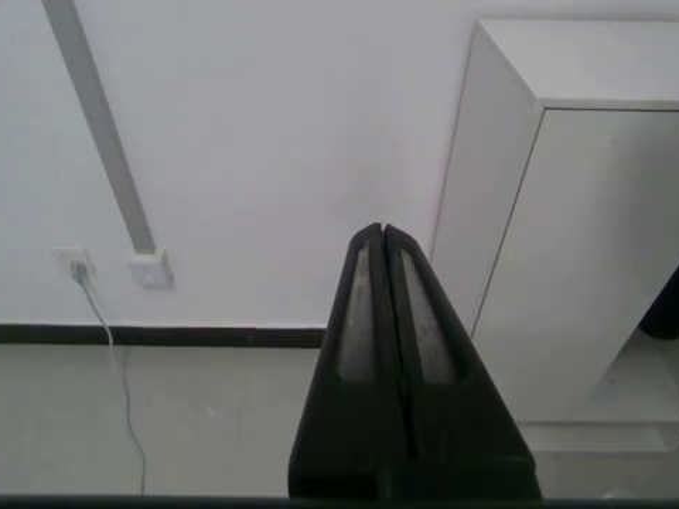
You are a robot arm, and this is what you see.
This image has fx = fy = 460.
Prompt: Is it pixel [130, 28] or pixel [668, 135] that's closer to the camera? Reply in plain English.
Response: Pixel [668, 135] sits closer.

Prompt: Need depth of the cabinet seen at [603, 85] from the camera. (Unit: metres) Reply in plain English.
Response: 0.422 m from the camera.

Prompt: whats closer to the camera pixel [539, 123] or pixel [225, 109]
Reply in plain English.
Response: It's pixel [539, 123].

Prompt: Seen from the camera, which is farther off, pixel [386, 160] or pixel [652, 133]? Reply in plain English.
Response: I'd go with pixel [386, 160].

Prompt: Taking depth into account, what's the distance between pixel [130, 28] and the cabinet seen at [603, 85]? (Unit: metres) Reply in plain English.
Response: It comes to 0.574 m.

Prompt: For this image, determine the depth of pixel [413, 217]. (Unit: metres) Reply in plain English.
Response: Around 0.830 m.

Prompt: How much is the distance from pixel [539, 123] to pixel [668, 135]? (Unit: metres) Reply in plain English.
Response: My estimate is 0.129 m.

